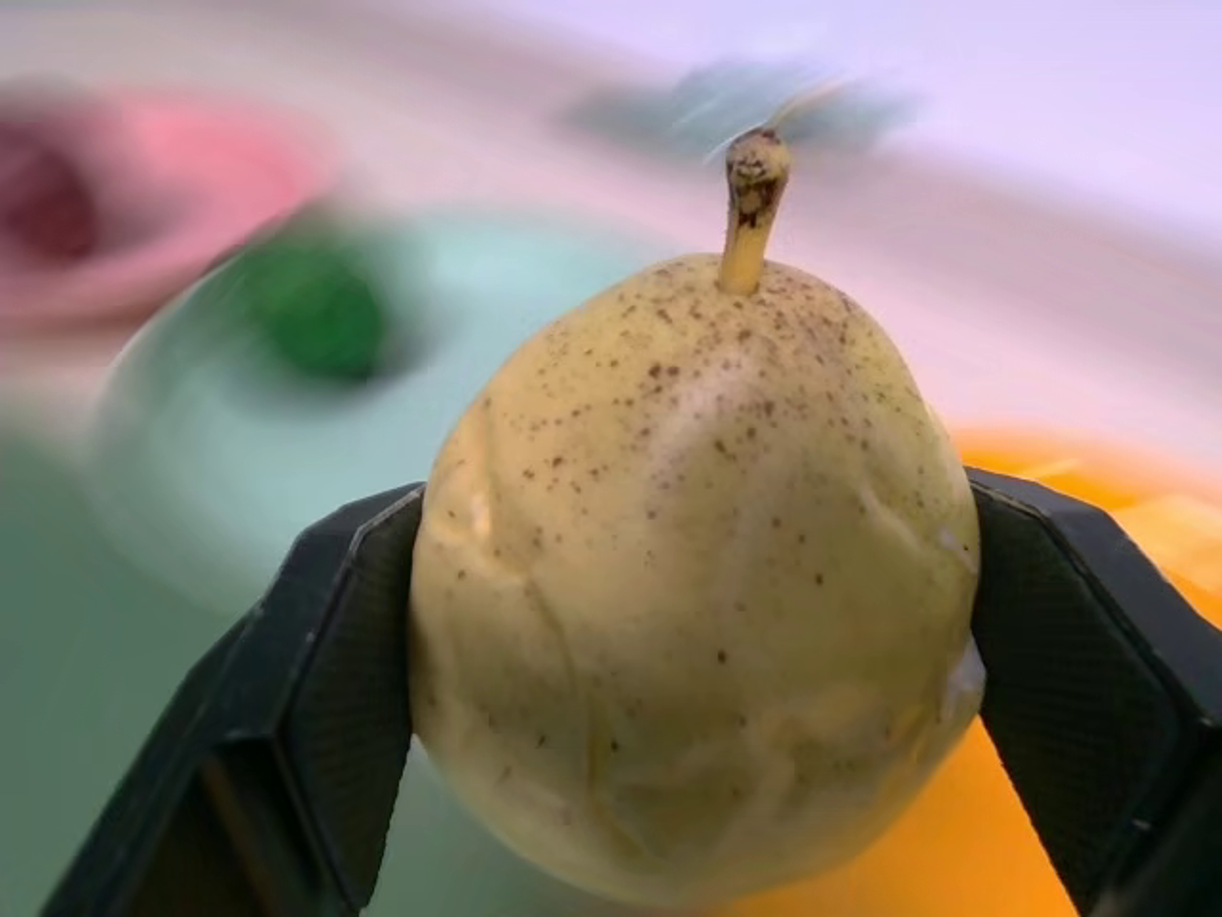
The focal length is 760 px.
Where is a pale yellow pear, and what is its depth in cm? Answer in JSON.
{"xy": [695, 585], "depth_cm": 6.6}
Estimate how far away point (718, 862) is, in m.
0.072
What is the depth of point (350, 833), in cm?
6.6
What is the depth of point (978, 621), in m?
0.084
